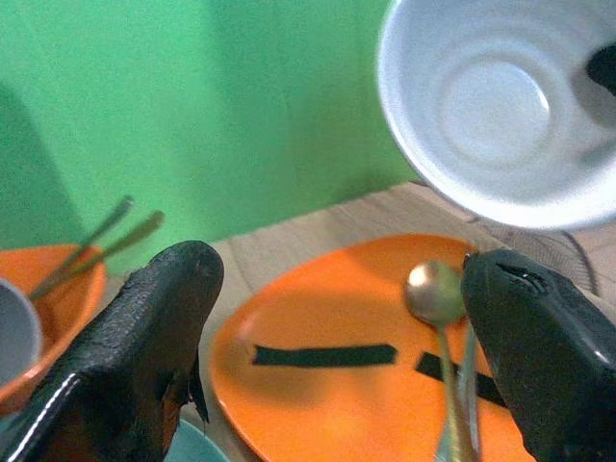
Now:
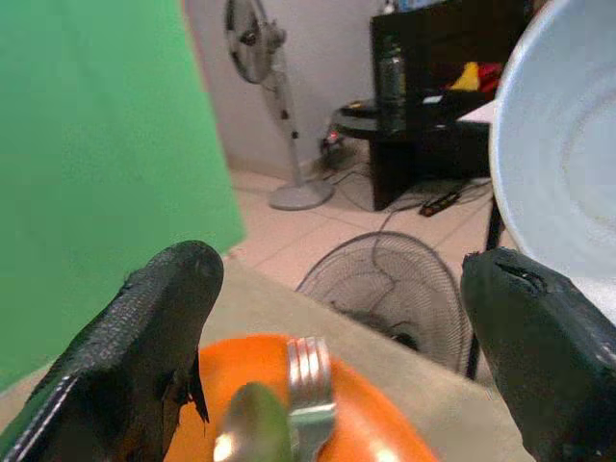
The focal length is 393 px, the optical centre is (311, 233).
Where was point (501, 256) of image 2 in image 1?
on the gripper
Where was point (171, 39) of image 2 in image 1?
out of view
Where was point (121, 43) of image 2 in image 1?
out of view
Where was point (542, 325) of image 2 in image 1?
on the gripper
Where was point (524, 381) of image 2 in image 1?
on the gripper
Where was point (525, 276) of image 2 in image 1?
on the gripper
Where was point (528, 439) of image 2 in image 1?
on the gripper
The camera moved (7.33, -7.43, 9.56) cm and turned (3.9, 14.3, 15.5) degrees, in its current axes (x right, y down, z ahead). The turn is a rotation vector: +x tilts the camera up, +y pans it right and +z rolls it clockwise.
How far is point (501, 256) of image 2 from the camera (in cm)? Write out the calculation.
Match in image 1: it moves with the camera, so can't triangulate
Depth ~ 8.7 cm
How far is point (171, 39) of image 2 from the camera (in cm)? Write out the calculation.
Match in image 1: out of view, so can't triangulate
Depth ~ 29.0 cm
